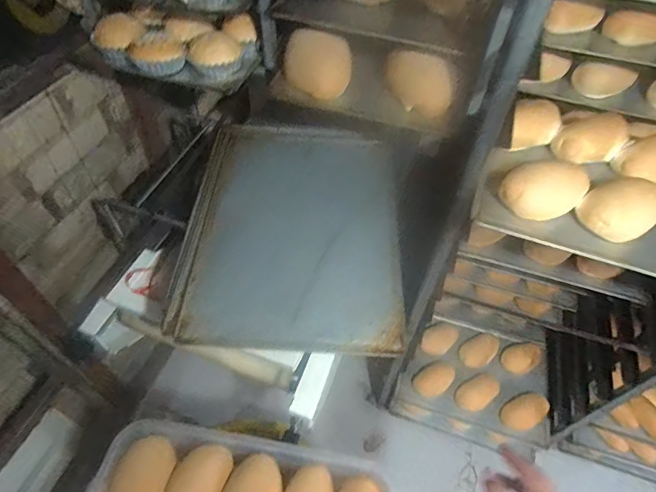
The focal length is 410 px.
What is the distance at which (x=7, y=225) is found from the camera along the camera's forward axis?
2.783ft

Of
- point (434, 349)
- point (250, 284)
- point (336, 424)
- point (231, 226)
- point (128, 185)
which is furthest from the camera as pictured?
point (336, 424)

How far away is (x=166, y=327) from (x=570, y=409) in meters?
1.083

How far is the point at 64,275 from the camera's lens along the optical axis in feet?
3.506

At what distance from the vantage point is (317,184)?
78.7 cm

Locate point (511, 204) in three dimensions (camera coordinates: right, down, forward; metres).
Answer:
(0.273, -0.061, 0.613)

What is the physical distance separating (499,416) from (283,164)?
3.250 ft

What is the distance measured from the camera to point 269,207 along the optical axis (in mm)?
749

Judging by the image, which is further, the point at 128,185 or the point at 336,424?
the point at 336,424

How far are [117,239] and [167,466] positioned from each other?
67.0 centimetres

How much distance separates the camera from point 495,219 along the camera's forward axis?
0.630m

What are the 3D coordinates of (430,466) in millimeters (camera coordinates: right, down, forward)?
(333, 718, 1349)

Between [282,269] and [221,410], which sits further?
[221,410]

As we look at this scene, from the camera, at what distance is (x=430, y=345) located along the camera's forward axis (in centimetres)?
132.9

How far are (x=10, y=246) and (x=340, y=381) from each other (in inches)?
41.45

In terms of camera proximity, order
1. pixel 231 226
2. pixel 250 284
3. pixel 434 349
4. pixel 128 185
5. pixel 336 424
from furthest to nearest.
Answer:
pixel 336 424
pixel 434 349
pixel 128 185
pixel 231 226
pixel 250 284

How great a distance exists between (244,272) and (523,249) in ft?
2.192

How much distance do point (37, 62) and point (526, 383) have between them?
57.22 inches

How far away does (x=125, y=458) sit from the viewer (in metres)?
0.683

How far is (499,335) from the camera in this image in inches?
53.98

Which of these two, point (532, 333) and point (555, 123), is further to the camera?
point (532, 333)

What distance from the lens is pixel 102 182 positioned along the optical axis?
1028mm

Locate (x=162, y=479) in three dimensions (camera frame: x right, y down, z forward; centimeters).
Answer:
(-27.1, 38.3, 67.9)
